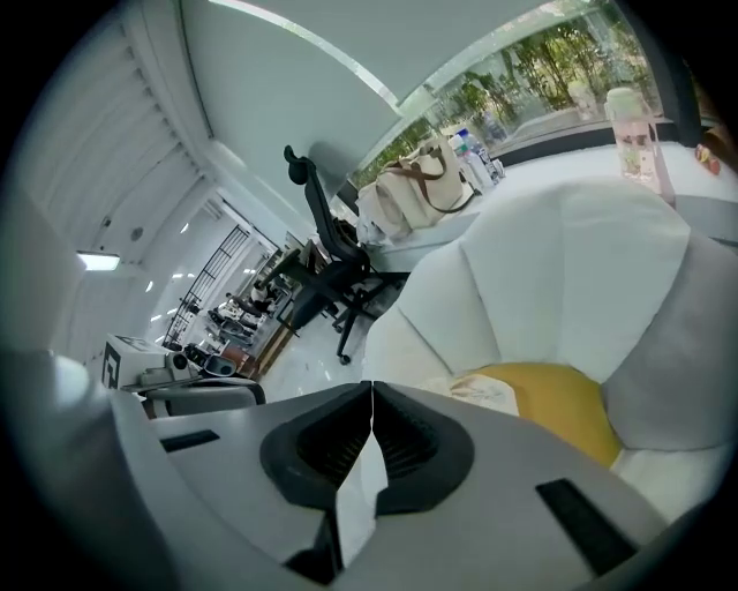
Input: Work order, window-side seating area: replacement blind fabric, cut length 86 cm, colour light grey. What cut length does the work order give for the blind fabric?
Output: 86 cm
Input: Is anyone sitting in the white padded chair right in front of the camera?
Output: No, nobody is.
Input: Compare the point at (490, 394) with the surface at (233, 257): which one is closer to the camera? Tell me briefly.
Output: Pretty sure it's the point at (490, 394).
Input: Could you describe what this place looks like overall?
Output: It is a bright, mostly white indoor workspace seen through a fisheye lens, with a padded white chair in front and a black office chair further back. A bag and some bottles sit on a pale surface beside a window with greenery outside. Cluttered desks and equipment fill the far end of the room.
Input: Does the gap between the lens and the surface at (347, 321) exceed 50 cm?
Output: yep
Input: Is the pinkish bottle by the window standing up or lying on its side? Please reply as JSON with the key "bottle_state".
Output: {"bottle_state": "upright"}
